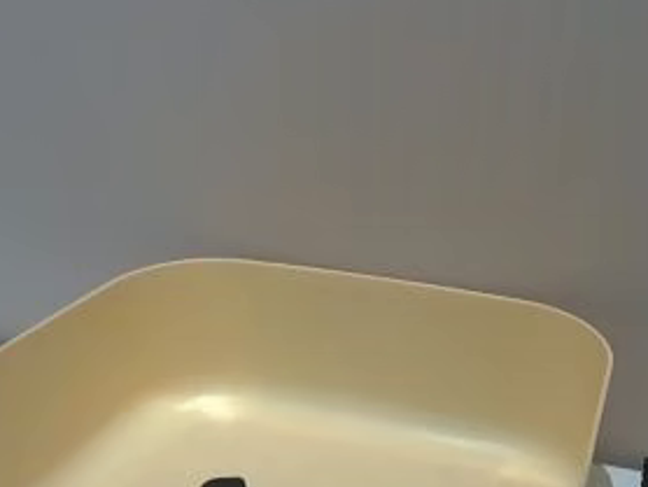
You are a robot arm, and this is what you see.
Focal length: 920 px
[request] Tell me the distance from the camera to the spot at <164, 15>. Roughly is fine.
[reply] The spot at <164, 15> sits about 0.46 metres away.
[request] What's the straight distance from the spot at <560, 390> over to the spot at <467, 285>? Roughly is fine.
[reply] 0.07 metres or so.
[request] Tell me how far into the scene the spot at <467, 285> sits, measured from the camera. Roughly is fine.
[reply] I'd say 0.45 metres.
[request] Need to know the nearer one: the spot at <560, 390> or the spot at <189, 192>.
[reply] It's the spot at <560, 390>.
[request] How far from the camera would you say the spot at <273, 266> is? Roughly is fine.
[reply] Its depth is about 0.47 metres.
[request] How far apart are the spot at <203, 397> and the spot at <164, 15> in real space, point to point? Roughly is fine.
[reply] 0.20 metres
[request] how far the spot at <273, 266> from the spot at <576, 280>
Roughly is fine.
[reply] 0.15 metres or so.
